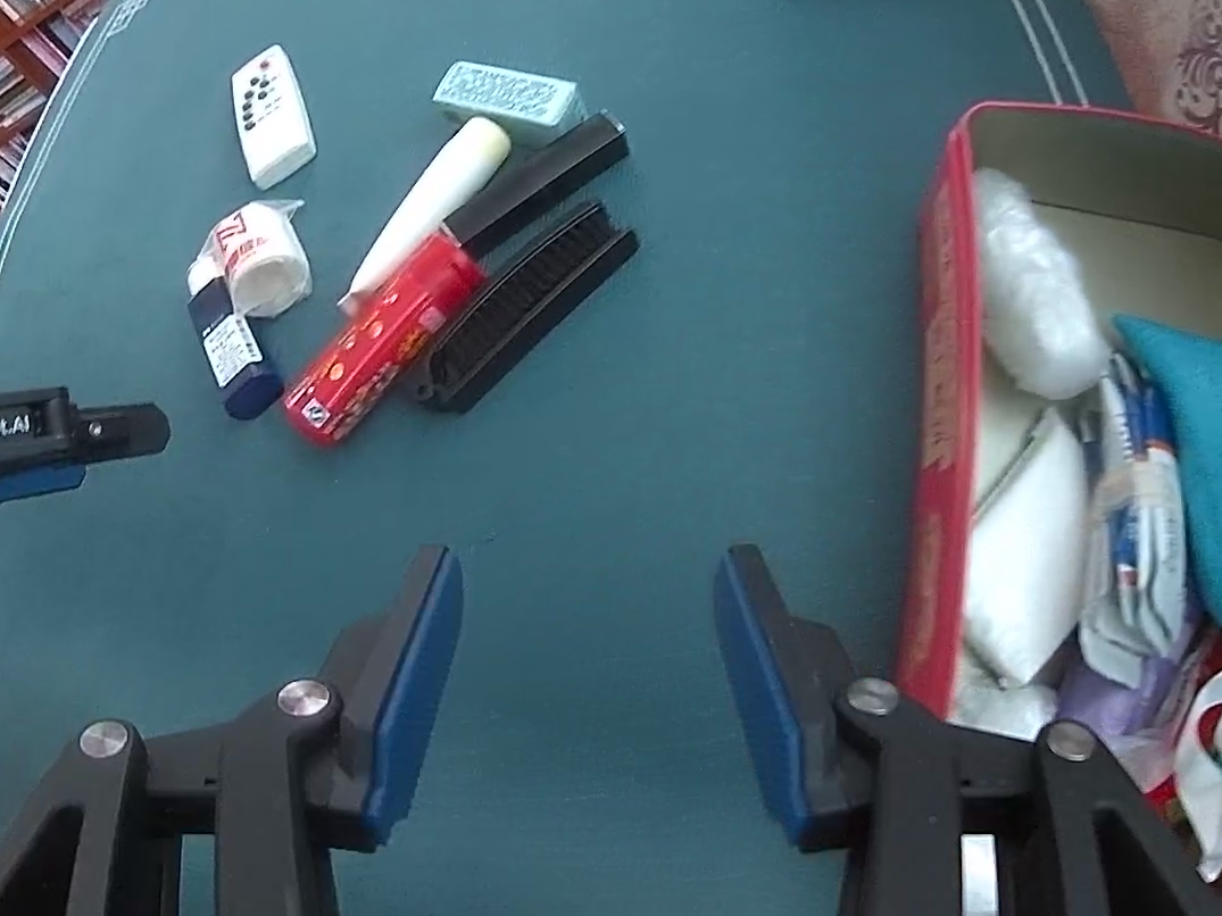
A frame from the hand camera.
Q: Tell me the move, in the camera's own directions (left/right, up/down, forward/back), that brings the red box near (1170, 216) to where the black folding comb near (571, 258) is. Measure in centimetres. Count right and down and forward as positive.
A: [-23.2, 1.9, 6.0]
Q: Which way along the image's horizontal axis does the white remote control near (267, 99) need to go to meet the black folding comb near (571, 258)? Reply with left or right.
A: right
Q: Can you tell whether the white remote control near (267, 99) is farther from the camera or closer to it than the red box near (1170, 216)?
A: farther
Q: For the teal cloth near (589, 904) to reach the white remote control near (267, 99), which vertical direction in the image does it need to move?
A: up
Q: If the teal cloth near (589, 904) stays put, which way does the red box near (1170, 216) go to reach it, right or left?
A: left
